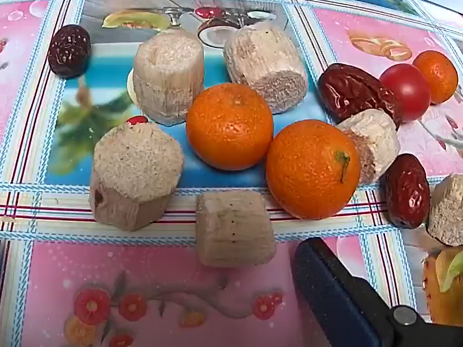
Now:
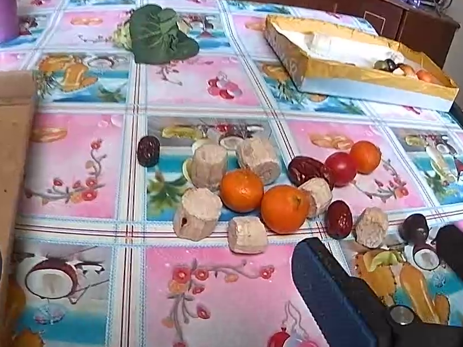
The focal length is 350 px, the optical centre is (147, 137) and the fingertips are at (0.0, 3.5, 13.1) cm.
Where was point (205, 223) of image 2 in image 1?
[139, 204]
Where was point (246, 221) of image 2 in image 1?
[227, 201]
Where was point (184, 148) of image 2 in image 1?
[137, 45]
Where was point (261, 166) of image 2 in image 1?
[271, 79]
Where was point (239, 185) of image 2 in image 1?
[223, 118]
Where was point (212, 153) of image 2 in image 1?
[171, 51]
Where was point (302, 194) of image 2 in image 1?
[349, 139]
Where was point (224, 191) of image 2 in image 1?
[194, 129]
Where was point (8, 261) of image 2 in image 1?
out of view
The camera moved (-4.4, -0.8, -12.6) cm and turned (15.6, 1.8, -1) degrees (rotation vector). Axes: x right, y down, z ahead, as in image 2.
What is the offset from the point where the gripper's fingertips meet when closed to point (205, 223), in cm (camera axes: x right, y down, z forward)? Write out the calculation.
Match in image 1: (139, 204)
Lens distortion: small
With the camera's turn undone = (139, 204) rotated by (-15.6, -1.8, 1) degrees = (124, 311)
Disparity in y = 311 - 223 = 88 px
Pixels from centre = 311 - 137 = 174 px
Depth = (focal length * move down - pixels from centre * move ahead) / disparity = (350 * (-0.8) - 174 * (-12.6)) / 88 = (-280 - (-2192.4)) / 88 = 1912.4 / 88 = 21.7 cm
Right of the camera ~ 3.7 cm
Down from the camera ~ 5.5 cm
Offset = (right, down, depth) - fingertips = (3.7, 5.5, 21.7) - (0.0, 3.5, 13.1) = (3.7, 2.0, 8.6) cm
If I closed now, would that point be between the fingertips? no
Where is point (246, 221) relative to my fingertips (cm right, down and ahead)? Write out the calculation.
Match in image 1: (227, 201)
Lens distortion: small
With the camera's turn undone = (227, 201) rotated by (-15.6, -1.8, 1) degrees = (220, 308)
Disparity in y = 308 - 221 = 87 px
Pixels from centre = 308 - 137 = 171 px
Depth = (focal length * move down - pixels from centre * move ahead) / disparity = (350 * (-0.8) - 171 * (-12.6)) / 87 = (-280 - (-2154.6)) / 87 = 1874.6 / 87 = 21.5 cm
Right of the camera ~ 6.4 cm
Down from the camera ~ 5.4 cm
Offset = (right, down, depth) - fingertips = (6.4, 5.4, 21.5) - (0.0, 3.5, 13.1) = (6.4, 1.9, 8.4) cm
If I closed now, would that point be between the fingertips? no
